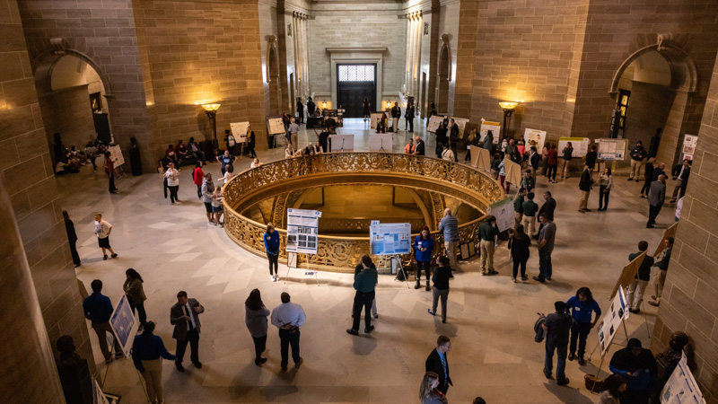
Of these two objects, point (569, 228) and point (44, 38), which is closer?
point (569, 228)

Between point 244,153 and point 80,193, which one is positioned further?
point 244,153

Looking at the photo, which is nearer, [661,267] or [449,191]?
[661,267]

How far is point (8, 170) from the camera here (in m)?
5.88

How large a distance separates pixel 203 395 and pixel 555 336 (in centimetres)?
501

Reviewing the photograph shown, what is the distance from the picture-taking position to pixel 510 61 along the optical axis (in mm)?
19516

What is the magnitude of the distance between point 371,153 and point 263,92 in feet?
20.9

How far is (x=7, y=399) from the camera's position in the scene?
3.50 meters

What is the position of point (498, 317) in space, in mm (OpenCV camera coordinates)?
(2494, 2061, 8930)

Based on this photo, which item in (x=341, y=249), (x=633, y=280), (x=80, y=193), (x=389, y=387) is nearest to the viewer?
(x=389, y=387)

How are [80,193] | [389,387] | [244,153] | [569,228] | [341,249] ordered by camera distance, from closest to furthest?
[389,387]
[341,249]
[569,228]
[80,193]
[244,153]

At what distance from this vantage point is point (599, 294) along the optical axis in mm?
9734

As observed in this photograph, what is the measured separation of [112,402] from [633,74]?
22.9 metres

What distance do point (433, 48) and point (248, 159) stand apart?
11374 mm

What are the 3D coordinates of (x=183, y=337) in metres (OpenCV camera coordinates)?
(-2.56, 1.97, 7.29)

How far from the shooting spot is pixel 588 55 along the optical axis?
1712 centimetres

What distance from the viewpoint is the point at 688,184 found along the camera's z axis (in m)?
6.54

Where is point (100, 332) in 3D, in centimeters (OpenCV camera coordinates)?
(-395, 199, 762)

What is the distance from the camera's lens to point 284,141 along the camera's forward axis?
23.6 meters

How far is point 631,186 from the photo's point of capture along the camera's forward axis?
16.6 meters

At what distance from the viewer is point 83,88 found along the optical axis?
22312 mm

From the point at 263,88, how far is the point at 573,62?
39.5 ft

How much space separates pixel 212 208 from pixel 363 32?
25.1 metres
